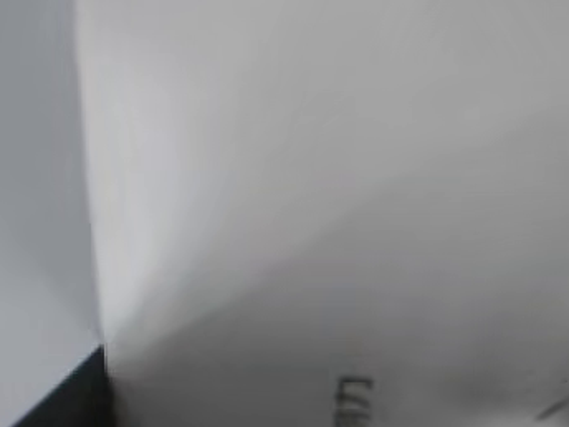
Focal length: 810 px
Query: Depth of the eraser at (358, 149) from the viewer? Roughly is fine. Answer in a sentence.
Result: The camera sees the eraser at (358, 149) at a depth of 0.09 m.
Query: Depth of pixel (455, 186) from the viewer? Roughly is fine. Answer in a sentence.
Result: The camera sees pixel (455, 186) at a depth of 0.09 m.
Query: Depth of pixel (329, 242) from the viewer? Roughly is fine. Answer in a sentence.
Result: The camera sees pixel (329, 242) at a depth of 0.09 m.
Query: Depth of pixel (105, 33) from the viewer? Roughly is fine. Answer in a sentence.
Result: The camera sees pixel (105, 33) at a depth of 0.09 m.
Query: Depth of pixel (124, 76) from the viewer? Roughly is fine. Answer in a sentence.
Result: The camera sees pixel (124, 76) at a depth of 0.09 m.
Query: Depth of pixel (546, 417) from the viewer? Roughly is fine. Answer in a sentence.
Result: The camera sees pixel (546, 417) at a depth of 0.10 m.
